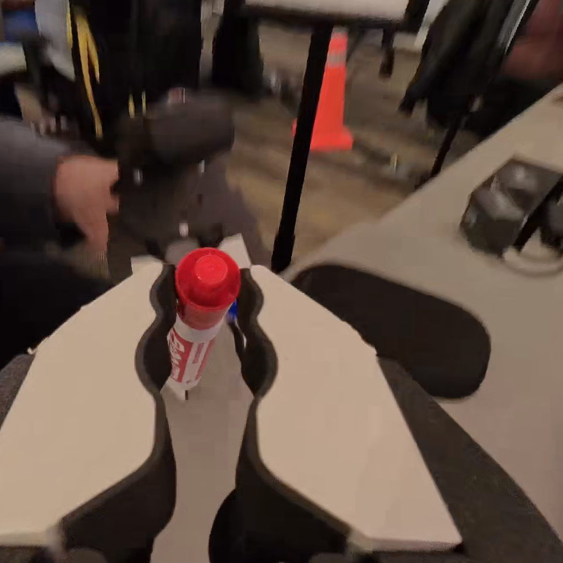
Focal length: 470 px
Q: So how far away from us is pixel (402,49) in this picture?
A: 4812 millimetres
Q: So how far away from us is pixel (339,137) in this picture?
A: 2848 millimetres
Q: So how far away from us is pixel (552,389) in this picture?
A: 431 millimetres
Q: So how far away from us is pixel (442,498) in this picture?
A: 70 millimetres
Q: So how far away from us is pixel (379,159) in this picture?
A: 2770 millimetres
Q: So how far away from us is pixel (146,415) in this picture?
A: 75 millimetres
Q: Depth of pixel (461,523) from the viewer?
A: 67 millimetres
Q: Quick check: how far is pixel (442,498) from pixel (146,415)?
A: 46 millimetres
